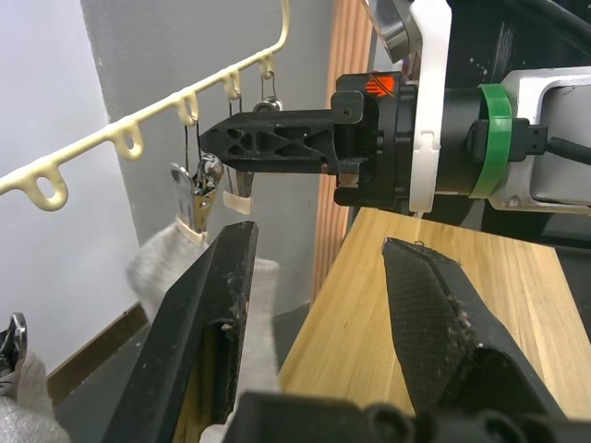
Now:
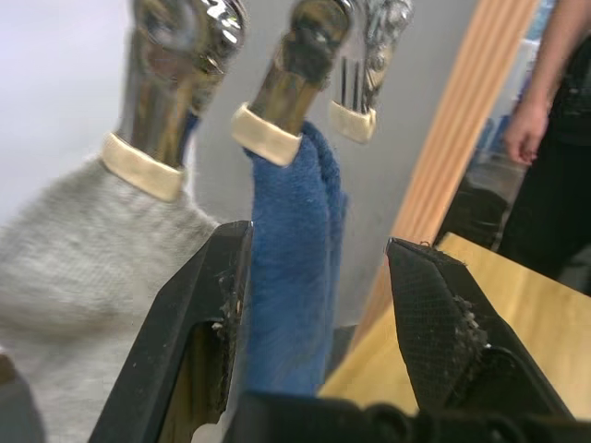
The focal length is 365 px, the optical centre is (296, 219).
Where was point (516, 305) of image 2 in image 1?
hidden
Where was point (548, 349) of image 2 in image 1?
hidden
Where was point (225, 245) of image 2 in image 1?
on the gripper
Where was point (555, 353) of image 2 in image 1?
hidden
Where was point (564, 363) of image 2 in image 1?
hidden
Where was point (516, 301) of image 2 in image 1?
hidden
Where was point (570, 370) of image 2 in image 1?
hidden
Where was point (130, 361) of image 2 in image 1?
on the gripper
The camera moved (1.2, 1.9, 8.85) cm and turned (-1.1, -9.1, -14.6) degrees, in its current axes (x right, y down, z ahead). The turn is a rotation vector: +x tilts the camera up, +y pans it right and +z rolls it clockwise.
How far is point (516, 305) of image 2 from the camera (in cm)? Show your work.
Same point in image 1: hidden, so can't triangulate
Depth: about 37.6 cm
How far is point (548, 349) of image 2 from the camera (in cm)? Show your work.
Same point in image 1: hidden, so can't triangulate
Depth: about 32.6 cm
